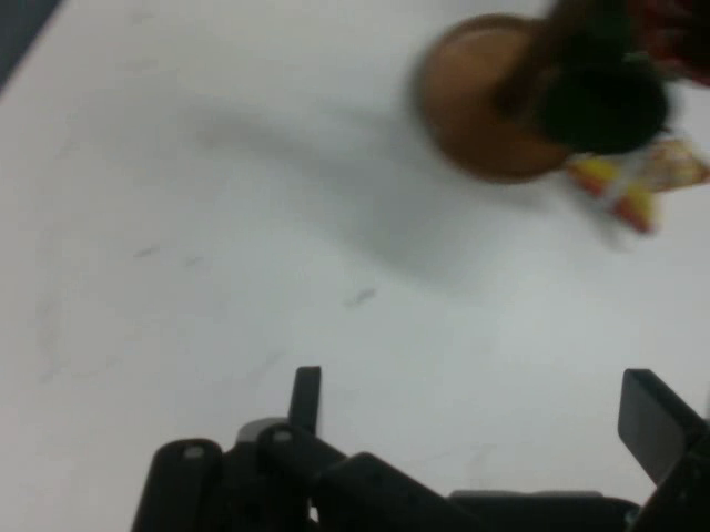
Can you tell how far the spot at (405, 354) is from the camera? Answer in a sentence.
The spot at (405, 354) sits 480 millimetres from the camera.

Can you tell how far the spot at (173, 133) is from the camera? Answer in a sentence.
The spot at (173, 133) sits 505 millimetres from the camera.

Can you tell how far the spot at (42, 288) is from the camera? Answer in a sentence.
The spot at (42, 288) sits 464 millimetres from the camera.

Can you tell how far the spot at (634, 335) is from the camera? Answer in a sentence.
The spot at (634, 335) sits 503 millimetres from the camera.

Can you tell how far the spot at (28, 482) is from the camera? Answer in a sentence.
The spot at (28, 482) sits 430 millimetres from the camera.

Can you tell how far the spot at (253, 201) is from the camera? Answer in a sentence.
The spot at (253, 201) sits 498 millimetres from the camera.

